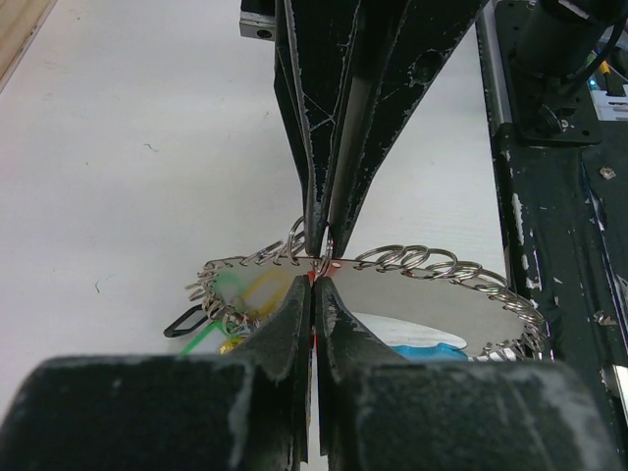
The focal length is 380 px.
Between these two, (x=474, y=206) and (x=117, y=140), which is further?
(x=117, y=140)

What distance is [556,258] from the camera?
0.29 meters

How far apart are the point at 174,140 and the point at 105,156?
0.06 meters

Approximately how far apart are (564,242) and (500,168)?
0.08m

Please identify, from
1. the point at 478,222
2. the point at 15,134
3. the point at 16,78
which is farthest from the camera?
the point at 16,78

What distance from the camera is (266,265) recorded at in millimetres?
172

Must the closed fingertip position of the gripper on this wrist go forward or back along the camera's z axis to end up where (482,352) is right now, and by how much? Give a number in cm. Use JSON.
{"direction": "forward", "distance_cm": 4.0}

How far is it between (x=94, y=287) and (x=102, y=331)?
36 mm

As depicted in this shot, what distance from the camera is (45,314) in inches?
11.00

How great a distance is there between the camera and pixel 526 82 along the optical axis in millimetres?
355

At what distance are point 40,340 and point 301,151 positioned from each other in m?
0.25

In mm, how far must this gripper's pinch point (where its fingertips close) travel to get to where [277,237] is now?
158

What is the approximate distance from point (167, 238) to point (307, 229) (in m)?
0.20

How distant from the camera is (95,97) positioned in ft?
1.25

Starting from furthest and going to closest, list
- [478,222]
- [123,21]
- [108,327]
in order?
1. [123,21]
2. [478,222]
3. [108,327]

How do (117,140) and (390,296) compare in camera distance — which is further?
(117,140)

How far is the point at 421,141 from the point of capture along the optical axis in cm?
34.4

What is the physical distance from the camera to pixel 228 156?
34.2 cm

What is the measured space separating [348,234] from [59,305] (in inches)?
9.95

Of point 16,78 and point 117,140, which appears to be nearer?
point 117,140

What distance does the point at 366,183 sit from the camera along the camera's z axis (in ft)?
0.42

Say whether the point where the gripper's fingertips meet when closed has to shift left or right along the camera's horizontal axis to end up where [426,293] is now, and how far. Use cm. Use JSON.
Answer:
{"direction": "right", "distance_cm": 4.9}

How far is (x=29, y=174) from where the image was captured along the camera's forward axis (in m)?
0.34

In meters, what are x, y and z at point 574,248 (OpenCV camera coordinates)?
(0.194, 0.011, 0.289)

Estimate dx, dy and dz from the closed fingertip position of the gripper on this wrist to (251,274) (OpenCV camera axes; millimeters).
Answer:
(-30, -1, 32)

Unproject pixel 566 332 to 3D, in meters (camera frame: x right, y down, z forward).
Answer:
(0.170, 0.067, 0.261)

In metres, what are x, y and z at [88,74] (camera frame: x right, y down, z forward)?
(-0.243, -0.169, 0.398)
